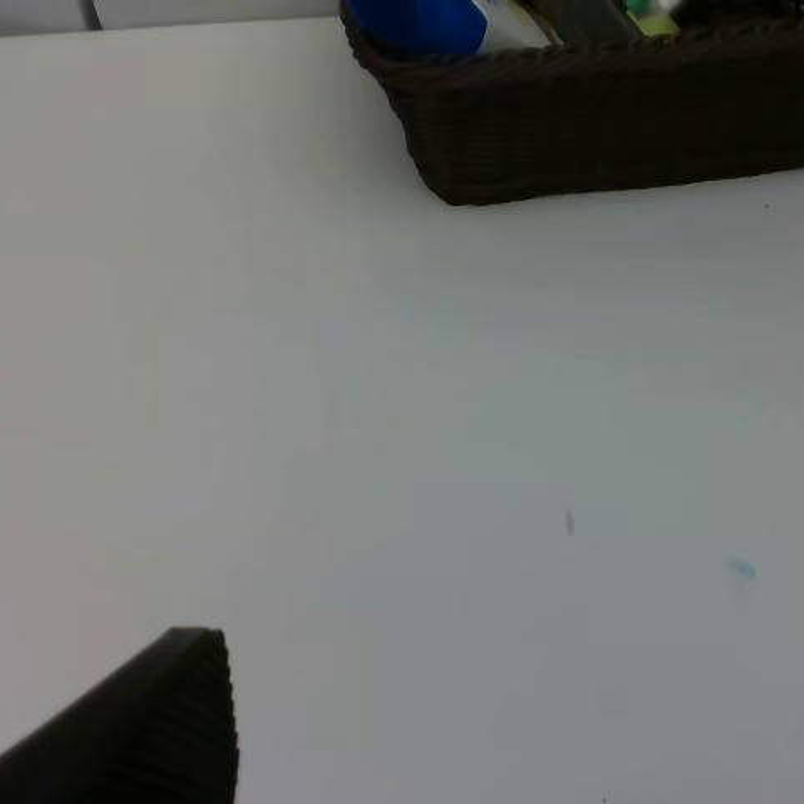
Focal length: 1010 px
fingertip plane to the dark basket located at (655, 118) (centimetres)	41.8
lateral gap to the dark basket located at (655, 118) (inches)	right 2.4
